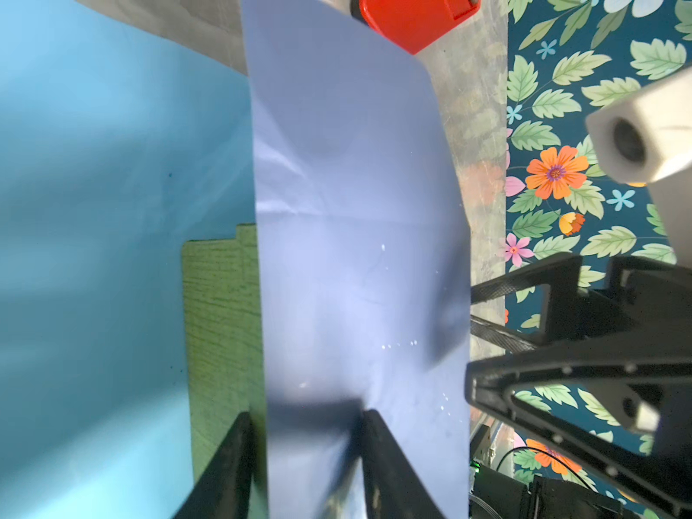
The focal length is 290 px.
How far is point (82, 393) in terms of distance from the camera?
3.52 inches

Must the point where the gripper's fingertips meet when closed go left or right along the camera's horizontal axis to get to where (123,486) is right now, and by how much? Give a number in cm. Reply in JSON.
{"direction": "left", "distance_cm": 7.2}

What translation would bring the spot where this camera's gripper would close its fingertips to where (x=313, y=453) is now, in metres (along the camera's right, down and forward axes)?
(0.003, -0.002, -0.015)

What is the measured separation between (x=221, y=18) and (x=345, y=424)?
0.163 metres

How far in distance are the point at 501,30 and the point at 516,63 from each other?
0.391ft

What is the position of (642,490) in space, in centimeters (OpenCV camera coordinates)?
(10.1, 7.4, 11.2)

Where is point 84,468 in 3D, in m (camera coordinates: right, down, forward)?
(-0.092, 0.069, 0.090)

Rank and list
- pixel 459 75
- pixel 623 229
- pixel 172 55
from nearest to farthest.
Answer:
pixel 172 55 → pixel 459 75 → pixel 623 229

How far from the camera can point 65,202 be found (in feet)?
0.277

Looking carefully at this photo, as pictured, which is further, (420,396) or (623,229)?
(623,229)

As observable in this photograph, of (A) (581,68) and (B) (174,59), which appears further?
(A) (581,68)

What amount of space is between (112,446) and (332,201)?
11.6 cm

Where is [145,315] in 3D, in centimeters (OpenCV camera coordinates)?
(-7.8, 2.1, 10.4)

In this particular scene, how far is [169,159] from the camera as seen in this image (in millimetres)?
109

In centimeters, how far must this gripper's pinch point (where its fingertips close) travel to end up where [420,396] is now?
4.8

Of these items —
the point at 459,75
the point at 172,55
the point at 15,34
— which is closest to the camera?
the point at 15,34

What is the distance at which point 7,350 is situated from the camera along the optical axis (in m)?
0.075

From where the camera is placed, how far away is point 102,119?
91 millimetres

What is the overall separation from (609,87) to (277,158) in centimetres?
69.3

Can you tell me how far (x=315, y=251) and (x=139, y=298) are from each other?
0.258ft

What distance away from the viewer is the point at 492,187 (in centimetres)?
49.8

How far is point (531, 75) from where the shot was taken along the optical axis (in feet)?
1.939

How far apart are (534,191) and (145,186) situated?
67.5 cm

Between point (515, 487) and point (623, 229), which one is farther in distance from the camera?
point (623, 229)

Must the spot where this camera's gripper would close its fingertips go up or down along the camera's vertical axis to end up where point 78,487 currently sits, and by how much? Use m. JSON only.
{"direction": "down", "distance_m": 0.023}

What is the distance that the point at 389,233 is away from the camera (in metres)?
0.091

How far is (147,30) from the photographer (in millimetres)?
102
